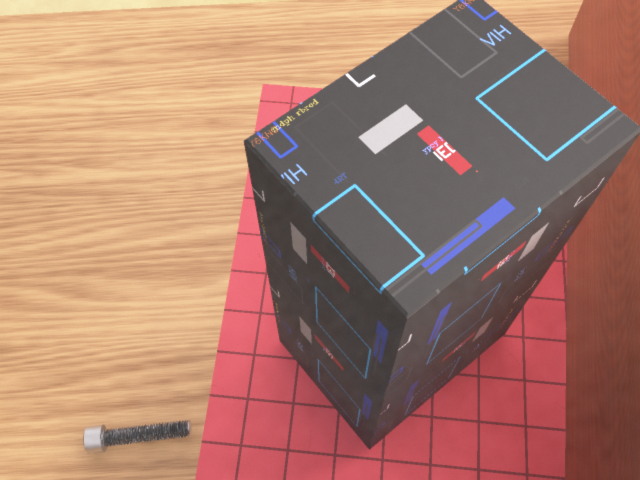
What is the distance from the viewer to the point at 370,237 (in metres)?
0.183

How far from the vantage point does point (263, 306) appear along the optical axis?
0.360m

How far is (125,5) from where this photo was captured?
1.310m

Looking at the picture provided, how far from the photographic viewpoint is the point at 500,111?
201 millimetres

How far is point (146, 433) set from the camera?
324mm

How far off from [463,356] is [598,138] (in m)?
0.135

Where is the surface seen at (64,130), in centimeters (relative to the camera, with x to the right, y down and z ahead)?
(-14.6, -6.2, 41.0)

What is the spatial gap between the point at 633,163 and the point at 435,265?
152 mm

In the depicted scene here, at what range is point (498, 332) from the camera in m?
0.328

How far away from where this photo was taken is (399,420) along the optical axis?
0.321 m

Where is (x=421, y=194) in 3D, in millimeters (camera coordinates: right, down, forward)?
(27, -12, 189)

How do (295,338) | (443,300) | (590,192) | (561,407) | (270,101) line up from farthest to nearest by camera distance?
(270,101) → (561,407) → (295,338) → (590,192) → (443,300)

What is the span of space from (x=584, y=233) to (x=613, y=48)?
0.089 meters

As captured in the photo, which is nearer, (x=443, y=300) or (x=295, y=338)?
(x=443, y=300)

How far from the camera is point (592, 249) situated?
329 millimetres

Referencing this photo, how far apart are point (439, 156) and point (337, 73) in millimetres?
246

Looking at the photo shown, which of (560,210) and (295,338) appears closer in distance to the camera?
(560,210)

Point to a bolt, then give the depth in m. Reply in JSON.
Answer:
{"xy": [133, 435], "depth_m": 0.323}
